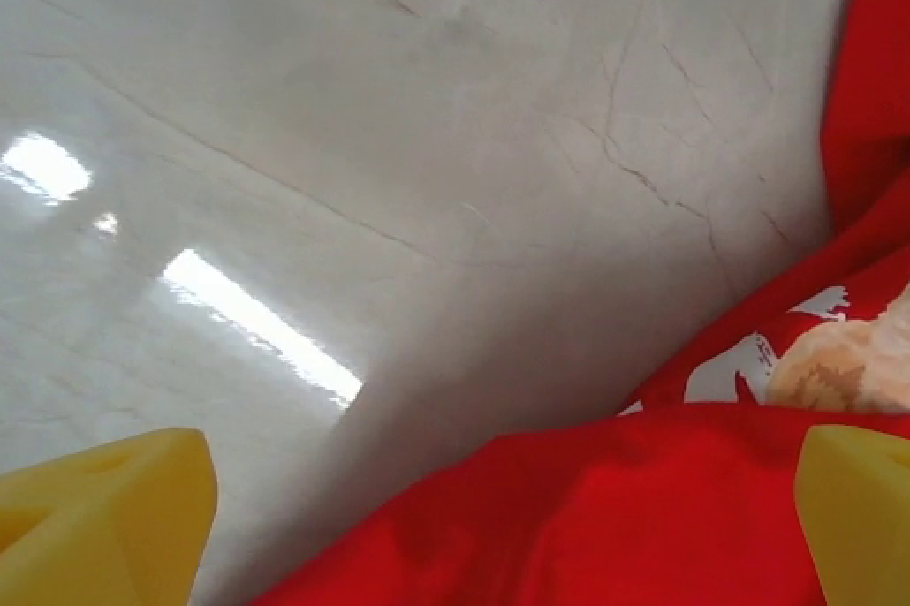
<question>The red cloth at pixel (x=652, y=516) right of the gripper? Yes or no?</question>
<answer>Yes</answer>
<question>Which way, up or down in the wrist camera picture, should the jaws move so they point straight at the red cloth at pixel (x=652, y=516)?</question>
<answer>Down</answer>
<question>Depth of the red cloth at pixel (x=652, y=516) from the viewer (millimetres)? Roughly is fine.</question>
<answer>About 146 millimeters</answer>
